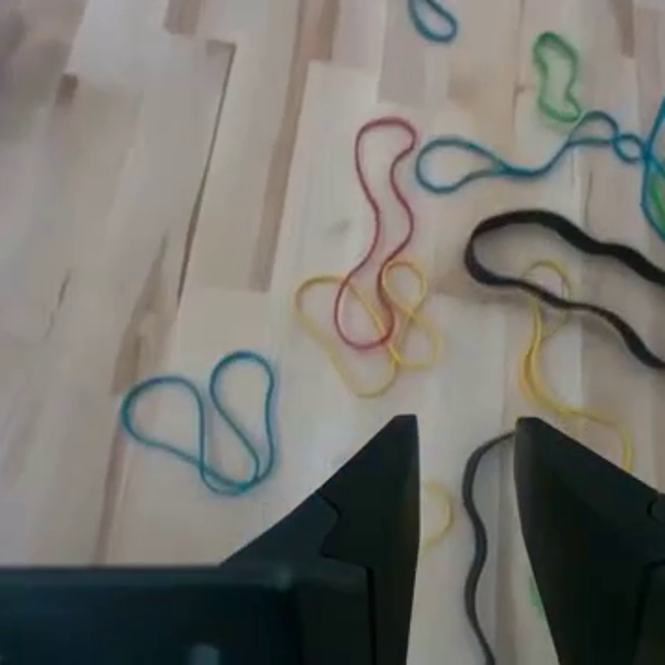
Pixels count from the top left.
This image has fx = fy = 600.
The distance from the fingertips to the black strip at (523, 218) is 0.267 metres.
